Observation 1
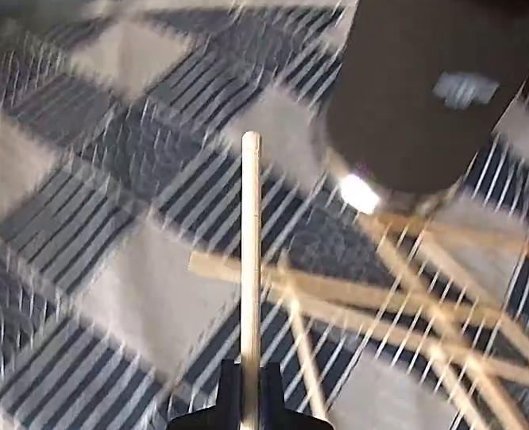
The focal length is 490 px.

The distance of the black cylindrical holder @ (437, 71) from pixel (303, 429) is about 0.199m.
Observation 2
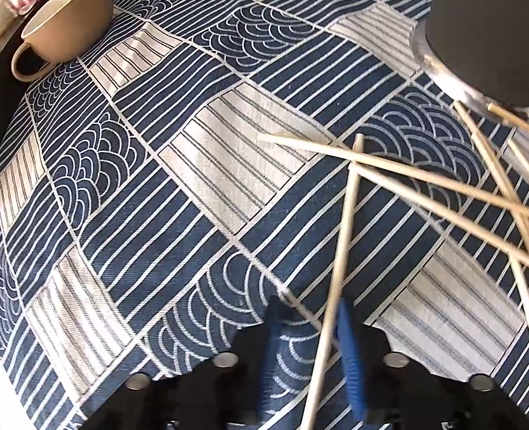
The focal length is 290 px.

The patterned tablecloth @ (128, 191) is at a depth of 0.158m.
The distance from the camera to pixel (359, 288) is 0.124m.
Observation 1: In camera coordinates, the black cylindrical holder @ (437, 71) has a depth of 0.231m.
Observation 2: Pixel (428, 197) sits 0.132m from the camera.
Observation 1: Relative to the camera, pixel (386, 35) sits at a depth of 0.231m.
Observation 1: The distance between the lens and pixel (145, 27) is 0.390m.
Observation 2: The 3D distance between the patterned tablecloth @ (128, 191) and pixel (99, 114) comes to 0.081m.
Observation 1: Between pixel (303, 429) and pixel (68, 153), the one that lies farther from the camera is pixel (68, 153).
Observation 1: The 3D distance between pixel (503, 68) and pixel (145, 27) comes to 0.290m.
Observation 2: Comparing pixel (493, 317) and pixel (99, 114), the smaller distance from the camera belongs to pixel (493, 317).
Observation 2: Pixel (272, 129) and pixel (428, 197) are 0.091m apart.
